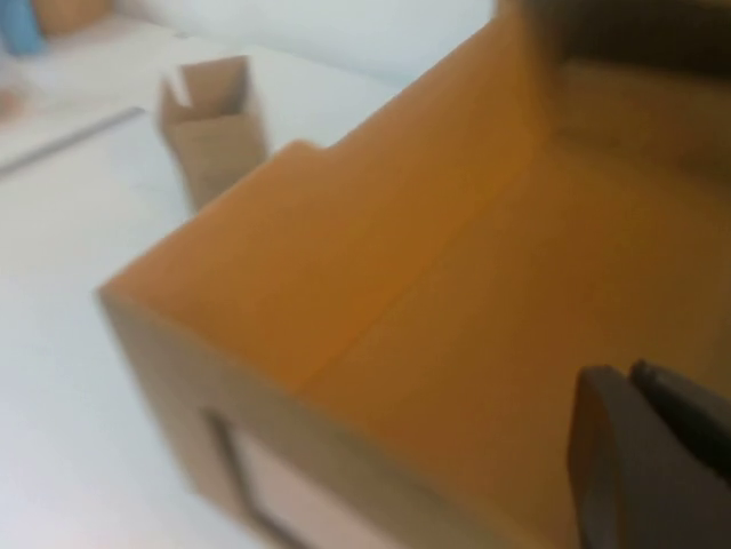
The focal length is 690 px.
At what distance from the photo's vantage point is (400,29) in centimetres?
91.8

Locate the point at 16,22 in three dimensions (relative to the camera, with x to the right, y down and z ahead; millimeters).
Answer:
(-586, -449, 1199)

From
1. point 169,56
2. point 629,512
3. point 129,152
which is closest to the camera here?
point 629,512

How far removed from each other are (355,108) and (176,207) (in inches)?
12.05

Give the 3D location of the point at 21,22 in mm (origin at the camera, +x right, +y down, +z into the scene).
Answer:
(-580, -451, 1204)

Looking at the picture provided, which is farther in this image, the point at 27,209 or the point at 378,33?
the point at 378,33

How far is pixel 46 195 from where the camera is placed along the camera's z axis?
0.807m

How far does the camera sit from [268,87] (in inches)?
40.31

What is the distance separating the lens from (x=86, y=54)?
1.182 metres

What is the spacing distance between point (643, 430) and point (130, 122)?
0.953 m

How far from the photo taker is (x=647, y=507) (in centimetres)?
7.3

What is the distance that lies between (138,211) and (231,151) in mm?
180

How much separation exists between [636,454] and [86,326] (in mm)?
595

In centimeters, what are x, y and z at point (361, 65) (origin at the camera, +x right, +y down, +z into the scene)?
(0.7, -31.6, 101.0)

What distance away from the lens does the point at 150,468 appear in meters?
0.487

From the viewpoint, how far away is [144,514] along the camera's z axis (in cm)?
45.6

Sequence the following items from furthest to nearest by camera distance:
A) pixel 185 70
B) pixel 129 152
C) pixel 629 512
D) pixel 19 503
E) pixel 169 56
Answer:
pixel 169 56 > pixel 129 152 > pixel 185 70 > pixel 19 503 > pixel 629 512

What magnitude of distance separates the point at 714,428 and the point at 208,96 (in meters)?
0.673

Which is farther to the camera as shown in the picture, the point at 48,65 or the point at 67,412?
the point at 48,65

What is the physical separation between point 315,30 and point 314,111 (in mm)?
180

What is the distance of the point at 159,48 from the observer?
1.182 m

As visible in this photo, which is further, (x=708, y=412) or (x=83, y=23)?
(x=83, y=23)

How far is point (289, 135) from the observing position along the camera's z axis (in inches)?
35.10
